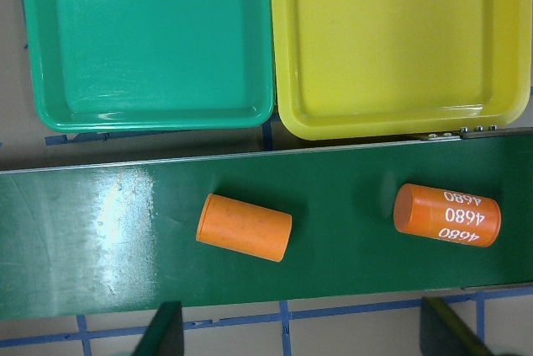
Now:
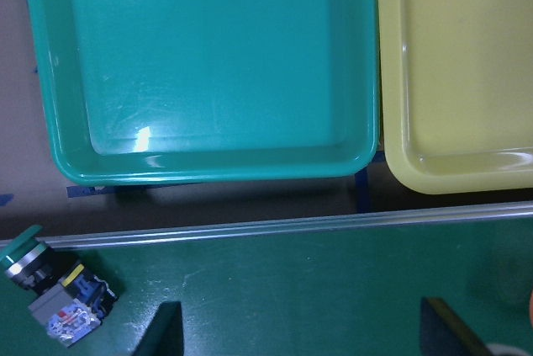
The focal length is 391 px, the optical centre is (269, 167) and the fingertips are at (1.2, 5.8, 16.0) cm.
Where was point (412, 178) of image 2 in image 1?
[298, 129]
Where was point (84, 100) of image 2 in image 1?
[62, 69]
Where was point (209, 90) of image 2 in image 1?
[156, 66]
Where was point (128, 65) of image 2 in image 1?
[96, 45]
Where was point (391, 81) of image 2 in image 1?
[281, 62]
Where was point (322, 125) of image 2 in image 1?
[238, 94]
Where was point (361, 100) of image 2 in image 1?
[263, 75]
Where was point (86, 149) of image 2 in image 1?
[62, 105]
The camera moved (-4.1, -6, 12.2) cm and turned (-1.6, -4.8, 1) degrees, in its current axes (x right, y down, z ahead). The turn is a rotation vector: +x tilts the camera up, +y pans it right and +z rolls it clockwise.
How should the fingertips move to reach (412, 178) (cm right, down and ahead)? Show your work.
In image 1: (298, 129)
Lens distortion: small
With the camera's turn undone = (298, 129) rotated by (1.6, 4.8, -1) degrees = (331, 117)
Parallax in x = 331 − 412 = -81 px
Pixels from centre = 331 − 269 = 62 px
Depth = (focal length × move right − pixels from centre × move ahead) ÷ parallax = (391 × (-4.1) − 62 × 12.2) ÷ (-81) = (-1603.1 − 756.4) ÷ (-81) = -2359.5 ÷ (-81) = 29.1 cm
Right of the camera = (x − centre x) × depth ÷ focal length = (412 − 269) × 29.1 ÷ 391 = 10.6 cm
Down from the camera = (y − centre y) × depth ÷ focal length = (178 − 167) × 29.1 ÷ 391 = 0.8 cm
From the fingertips = (right, down, depth) − fingertips = (10.6, 0.8, 29.1) − (1.2, 5.8, 16.0) = (9.4, -5.0, 13.1) cm
Between the fingers? no
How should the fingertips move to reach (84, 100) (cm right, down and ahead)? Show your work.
In image 1: (62, 69)
Lens distortion: small
With the camera's turn undone = (62, 69) rotated by (1.6, 4.8, -1) degrees = (99, 65)
Parallax in y = 65 − 100 = -35 px
Pixels from centre = 65 − 167 = -102 px
Depth = (focal length × move down − pixels from centre × move ahead) ÷ parallax = (391 × (-6) − (-102) × 12.2) ÷ (-35) = (-2346 − (-1244.4)) ÷ (-35) = -1101.6 ÷ (-35) = 31.5 cm
Right of the camera = (x − centre x) × depth ÷ focal length = (84 − 269) × 31.5 ÷ 391 = -14.9 cm
Down from the camera = (y − centre y) × depth ÷ focal length = (100 − 167) × 31.5 ÷ 391 = -5.4 cm
From the fingertips = (right, down, depth) − fingertips = (-14.9, -5.4, 31.5) − (1.2, 5.8, 16.0) = (-16.1, -11.2, 15.5) cm
Between the fingers? no
